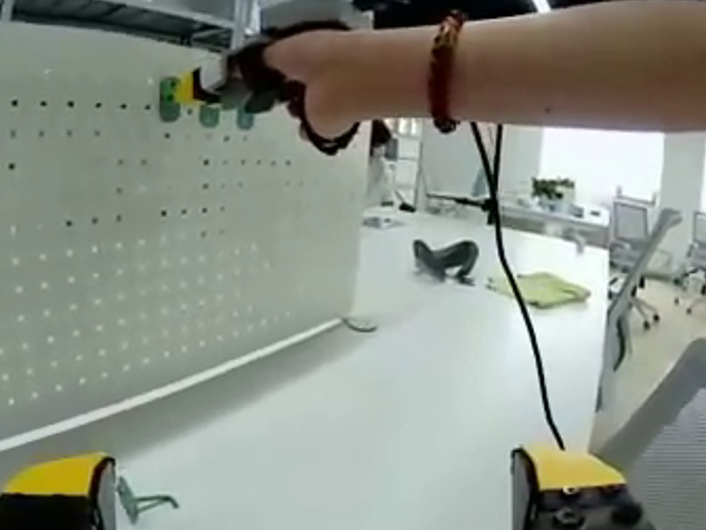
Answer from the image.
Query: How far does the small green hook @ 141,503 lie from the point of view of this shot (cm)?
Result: 28.9 centimeters
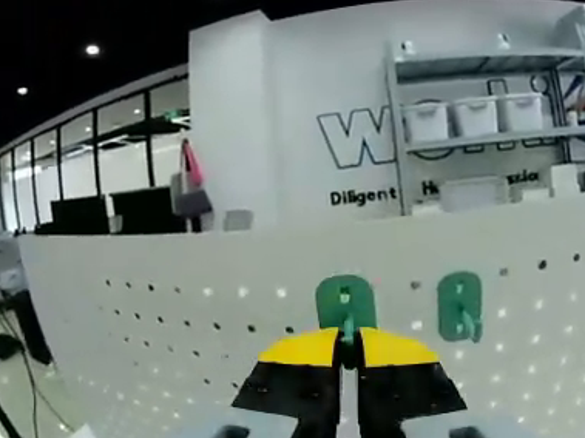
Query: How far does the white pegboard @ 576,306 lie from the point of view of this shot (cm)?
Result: 14.1 centimeters
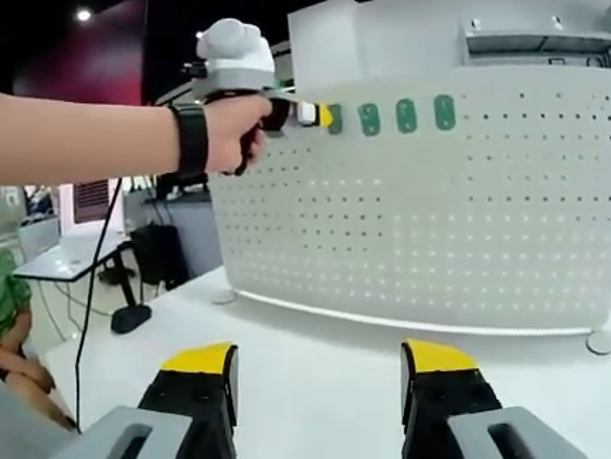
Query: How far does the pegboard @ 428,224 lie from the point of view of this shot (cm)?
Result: 37.8 centimeters
